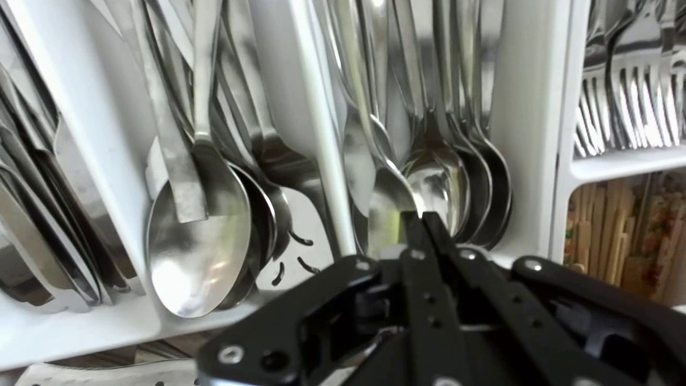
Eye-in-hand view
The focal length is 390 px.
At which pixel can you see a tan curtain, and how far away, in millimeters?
I can't find the tan curtain in this picture.

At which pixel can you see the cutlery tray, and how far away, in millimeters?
(102, 332), 253 mm

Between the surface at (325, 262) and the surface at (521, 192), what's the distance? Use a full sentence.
The surface at (521, 192) lies at a distance from the surface at (325, 262) of about 127 mm.

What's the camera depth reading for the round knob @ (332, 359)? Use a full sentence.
I can't tell, because I don't see any round knob.

